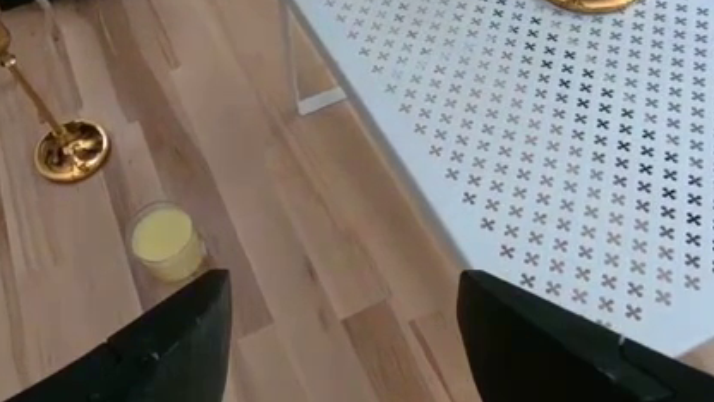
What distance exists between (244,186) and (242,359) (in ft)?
0.480

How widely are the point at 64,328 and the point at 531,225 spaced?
33.7cm

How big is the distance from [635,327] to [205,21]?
48.5 cm

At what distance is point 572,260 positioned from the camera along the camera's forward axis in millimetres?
266

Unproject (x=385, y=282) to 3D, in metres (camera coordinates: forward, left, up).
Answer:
(0.425, -0.020, -0.061)

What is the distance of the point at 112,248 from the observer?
0.432 meters

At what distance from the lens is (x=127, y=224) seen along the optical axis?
17.41 inches

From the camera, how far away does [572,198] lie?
0.283 m

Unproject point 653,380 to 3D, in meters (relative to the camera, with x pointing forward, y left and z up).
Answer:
(0.067, -0.034, -0.021)

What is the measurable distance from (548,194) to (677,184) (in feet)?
0.208

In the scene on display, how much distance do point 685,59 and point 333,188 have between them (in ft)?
0.835

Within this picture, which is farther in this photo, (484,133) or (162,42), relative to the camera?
(162,42)

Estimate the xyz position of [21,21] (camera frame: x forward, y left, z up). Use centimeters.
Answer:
(56.5, 36.5, 19.6)

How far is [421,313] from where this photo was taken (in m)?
0.414

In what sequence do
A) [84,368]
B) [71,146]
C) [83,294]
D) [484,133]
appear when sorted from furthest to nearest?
[71,146] → [83,294] → [484,133] → [84,368]

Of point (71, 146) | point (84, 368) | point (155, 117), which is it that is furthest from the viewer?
point (155, 117)

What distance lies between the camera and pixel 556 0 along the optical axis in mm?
352

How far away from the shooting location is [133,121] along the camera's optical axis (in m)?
0.498

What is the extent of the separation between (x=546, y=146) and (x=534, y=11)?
0.339 feet

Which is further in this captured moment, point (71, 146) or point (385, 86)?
point (71, 146)

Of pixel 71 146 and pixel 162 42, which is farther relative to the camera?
pixel 162 42

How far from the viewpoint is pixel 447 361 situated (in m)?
0.397

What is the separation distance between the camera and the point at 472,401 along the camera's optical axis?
384mm
